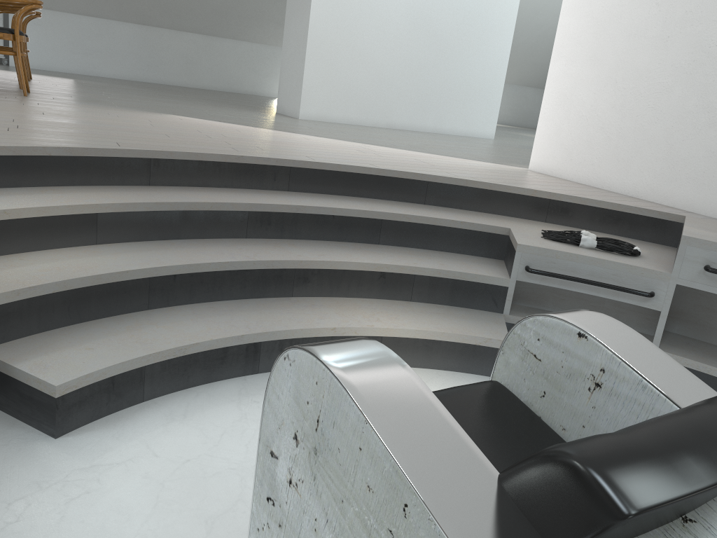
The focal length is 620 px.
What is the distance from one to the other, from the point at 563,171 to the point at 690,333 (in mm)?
1575

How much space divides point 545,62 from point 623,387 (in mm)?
13293

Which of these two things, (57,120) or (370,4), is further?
(370,4)

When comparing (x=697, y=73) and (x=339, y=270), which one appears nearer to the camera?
(x=339, y=270)

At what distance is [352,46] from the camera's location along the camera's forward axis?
6606 mm

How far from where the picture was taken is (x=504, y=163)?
4.74m

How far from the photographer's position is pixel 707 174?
3332mm

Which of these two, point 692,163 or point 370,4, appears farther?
point 370,4

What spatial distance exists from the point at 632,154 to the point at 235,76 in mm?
8751

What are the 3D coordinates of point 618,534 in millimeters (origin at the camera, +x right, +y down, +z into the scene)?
(335, 365, 800)

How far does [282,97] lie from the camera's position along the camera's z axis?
6.98m

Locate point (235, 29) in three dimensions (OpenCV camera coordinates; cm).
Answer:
(-212, -382, 1071)

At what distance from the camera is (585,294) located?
3007mm

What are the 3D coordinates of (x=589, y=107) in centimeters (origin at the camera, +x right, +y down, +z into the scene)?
(150, -93, 402)

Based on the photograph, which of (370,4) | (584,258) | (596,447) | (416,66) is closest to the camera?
(596,447)

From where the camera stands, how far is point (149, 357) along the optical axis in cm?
206

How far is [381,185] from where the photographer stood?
347 centimetres

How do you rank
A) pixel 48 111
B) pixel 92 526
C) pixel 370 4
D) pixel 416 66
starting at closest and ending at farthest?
pixel 92 526, pixel 48 111, pixel 370 4, pixel 416 66

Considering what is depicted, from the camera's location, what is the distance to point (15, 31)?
4719 millimetres

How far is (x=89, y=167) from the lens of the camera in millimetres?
2792

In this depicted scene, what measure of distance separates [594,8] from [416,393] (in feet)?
12.2

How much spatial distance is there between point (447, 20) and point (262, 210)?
497cm

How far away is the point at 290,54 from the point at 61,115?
3337 millimetres
